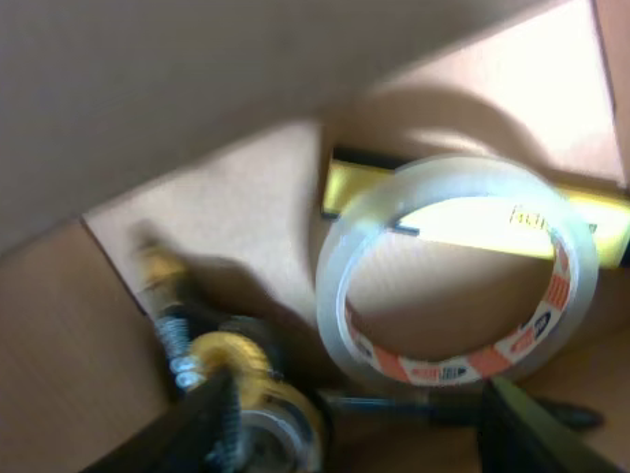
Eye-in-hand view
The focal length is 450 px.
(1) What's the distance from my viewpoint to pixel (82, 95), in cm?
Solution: 5.1 cm
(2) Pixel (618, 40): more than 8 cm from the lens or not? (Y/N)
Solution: Y
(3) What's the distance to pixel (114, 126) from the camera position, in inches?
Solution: 2.0 in
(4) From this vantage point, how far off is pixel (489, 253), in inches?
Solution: 6.1 in
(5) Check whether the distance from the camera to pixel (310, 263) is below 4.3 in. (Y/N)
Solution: N
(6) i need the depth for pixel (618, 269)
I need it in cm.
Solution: 15.9 cm
